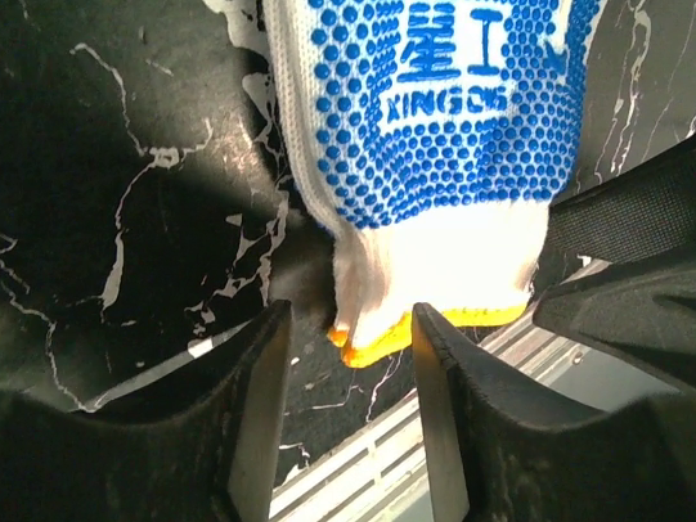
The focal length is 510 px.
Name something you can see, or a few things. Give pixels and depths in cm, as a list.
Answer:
- glove (441, 103): 13.6 cm

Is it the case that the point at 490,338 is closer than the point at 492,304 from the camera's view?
No

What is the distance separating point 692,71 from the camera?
26.6 cm

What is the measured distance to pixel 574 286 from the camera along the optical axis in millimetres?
157

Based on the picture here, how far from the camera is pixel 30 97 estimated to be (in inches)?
3.62

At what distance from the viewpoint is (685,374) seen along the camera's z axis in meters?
0.152

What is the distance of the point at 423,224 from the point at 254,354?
6.8 centimetres

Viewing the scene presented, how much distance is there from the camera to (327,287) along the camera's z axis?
0.547 ft

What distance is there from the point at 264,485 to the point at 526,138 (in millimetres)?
118

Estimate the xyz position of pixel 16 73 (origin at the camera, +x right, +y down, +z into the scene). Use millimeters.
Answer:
(-59, -33, 89)

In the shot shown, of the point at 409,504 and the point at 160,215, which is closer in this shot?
the point at 160,215

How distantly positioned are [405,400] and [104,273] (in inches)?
6.22

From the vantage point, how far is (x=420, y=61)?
0.128 meters

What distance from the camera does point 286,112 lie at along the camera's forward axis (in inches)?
4.48

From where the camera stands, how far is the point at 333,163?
11.7cm

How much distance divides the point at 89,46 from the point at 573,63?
0.459 ft

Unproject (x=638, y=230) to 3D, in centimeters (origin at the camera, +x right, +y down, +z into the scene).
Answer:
(11.7, -1.2, 19.9)

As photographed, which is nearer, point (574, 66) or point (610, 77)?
point (574, 66)
